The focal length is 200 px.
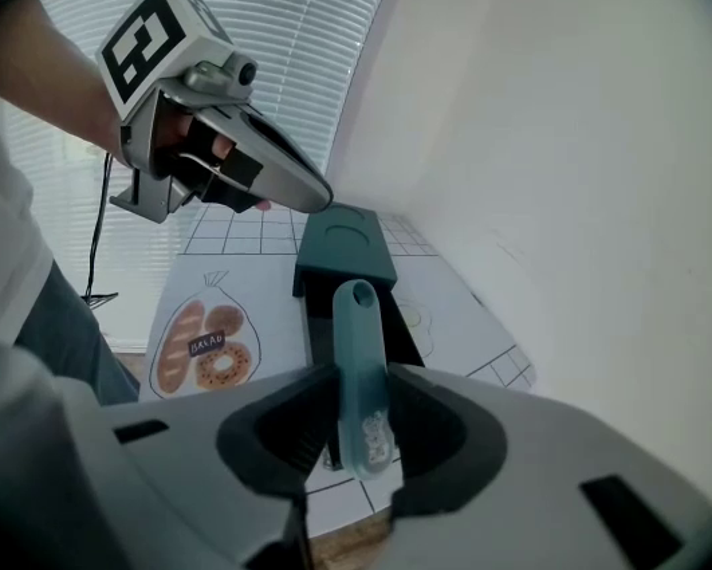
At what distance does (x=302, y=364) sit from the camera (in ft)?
0.790

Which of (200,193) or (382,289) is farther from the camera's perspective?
(382,289)

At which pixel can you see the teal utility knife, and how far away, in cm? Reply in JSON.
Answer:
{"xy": [360, 356], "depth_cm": 11.6}

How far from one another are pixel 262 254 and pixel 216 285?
0.103 meters

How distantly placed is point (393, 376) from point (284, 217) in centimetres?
45.6

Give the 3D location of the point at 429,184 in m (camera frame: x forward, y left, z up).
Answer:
(0.561, -0.229, 0.311)

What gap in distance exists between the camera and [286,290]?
0.314m

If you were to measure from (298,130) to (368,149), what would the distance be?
19.2cm

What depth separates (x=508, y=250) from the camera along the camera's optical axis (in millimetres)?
375

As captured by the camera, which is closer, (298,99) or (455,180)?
(298,99)

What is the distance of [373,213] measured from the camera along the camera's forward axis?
0.448m

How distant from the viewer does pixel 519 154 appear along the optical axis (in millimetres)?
312

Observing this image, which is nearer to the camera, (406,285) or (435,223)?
(406,285)

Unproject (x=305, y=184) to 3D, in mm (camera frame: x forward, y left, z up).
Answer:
(123, 34, 67)

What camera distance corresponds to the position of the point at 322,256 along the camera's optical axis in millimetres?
287

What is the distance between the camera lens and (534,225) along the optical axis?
0.317 m

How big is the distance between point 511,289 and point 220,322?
1.760 ft

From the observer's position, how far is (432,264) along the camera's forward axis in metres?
0.495
